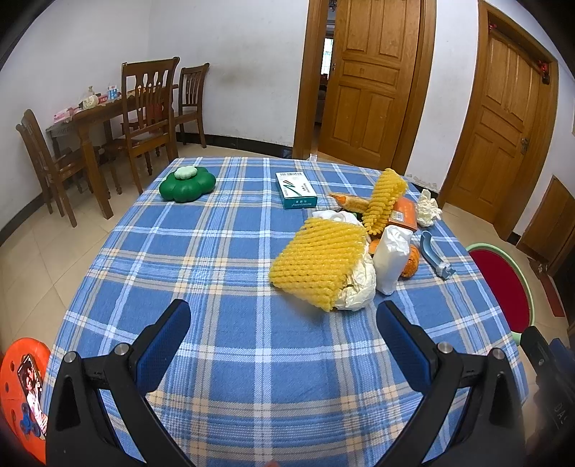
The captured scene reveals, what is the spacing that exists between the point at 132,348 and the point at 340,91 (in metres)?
2.238

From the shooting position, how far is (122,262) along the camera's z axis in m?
0.218

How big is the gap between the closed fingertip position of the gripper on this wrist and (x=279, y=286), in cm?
7.4

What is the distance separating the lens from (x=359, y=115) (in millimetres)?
1721

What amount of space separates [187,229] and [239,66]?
1984 mm

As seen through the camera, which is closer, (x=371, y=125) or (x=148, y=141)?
(x=148, y=141)

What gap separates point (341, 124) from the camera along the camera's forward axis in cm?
188.1

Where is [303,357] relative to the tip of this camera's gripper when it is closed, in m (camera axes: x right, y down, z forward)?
(0.016, 0.065, 0.033)

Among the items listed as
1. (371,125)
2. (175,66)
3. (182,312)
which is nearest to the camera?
(182,312)

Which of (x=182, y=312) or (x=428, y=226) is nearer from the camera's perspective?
(x=182, y=312)

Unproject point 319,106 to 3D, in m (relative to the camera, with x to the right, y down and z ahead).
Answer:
(0.365, -1.389, 2.018)

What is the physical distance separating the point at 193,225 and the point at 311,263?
177 mm

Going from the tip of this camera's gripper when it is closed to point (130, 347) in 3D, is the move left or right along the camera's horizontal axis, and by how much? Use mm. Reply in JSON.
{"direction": "left", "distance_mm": 58}

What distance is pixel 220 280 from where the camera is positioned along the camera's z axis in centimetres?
21.9

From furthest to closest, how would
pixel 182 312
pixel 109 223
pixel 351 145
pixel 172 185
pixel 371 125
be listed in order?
pixel 351 145
pixel 371 125
pixel 109 223
pixel 172 185
pixel 182 312

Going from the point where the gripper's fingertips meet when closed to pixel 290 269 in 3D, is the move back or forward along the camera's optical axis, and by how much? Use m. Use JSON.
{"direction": "forward", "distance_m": 0.069}

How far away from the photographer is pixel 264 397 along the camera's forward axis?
136mm

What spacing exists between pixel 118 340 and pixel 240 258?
16.2 centimetres

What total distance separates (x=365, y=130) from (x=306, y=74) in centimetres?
74.4

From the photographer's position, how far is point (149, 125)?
1.037m

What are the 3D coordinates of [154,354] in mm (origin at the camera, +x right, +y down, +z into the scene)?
(-49, 44, 65)

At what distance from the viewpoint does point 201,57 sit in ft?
5.006

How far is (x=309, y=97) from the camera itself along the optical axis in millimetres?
1554

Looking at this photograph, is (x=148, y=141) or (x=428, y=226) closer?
(x=428, y=226)

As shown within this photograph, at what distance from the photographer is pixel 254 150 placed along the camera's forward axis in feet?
6.612

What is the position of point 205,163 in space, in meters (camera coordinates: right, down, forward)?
(-0.173, -0.160, 0.438)

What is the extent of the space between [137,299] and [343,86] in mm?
2188
